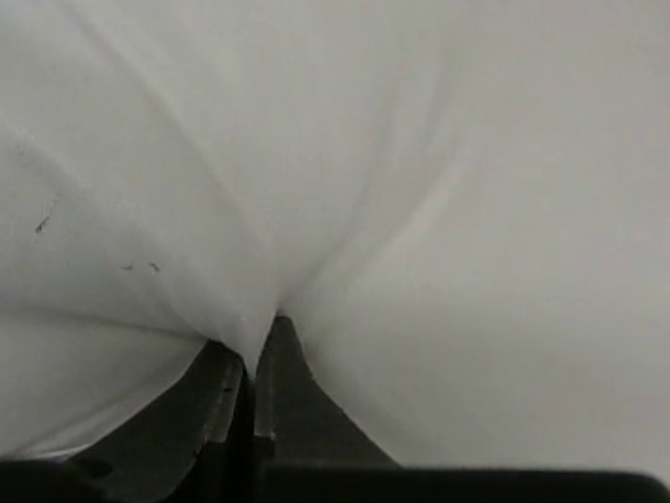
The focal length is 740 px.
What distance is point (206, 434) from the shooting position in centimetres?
8.7

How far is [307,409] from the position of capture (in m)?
0.096

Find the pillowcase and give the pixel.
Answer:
(140, 76)

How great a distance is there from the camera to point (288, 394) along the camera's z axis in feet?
0.331

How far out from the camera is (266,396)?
102mm

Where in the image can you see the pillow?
[460,170]

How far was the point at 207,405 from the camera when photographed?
96 millimetres
